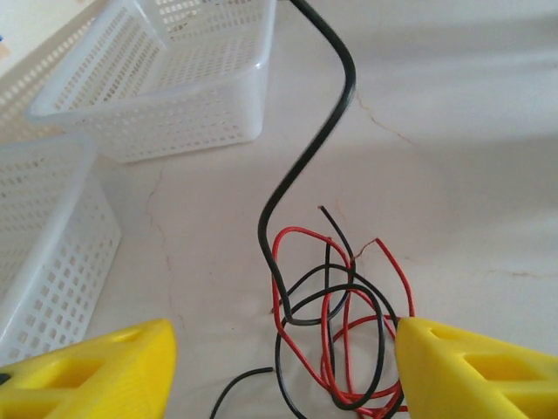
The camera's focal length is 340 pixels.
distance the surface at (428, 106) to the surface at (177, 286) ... 30.8 cm
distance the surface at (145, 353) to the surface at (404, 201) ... 26.3 cm
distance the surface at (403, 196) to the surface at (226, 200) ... 17.0 cm
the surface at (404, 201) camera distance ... 29.6 cm
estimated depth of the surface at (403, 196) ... 30.0 cm
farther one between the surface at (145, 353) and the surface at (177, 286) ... the surface at (177, 286)
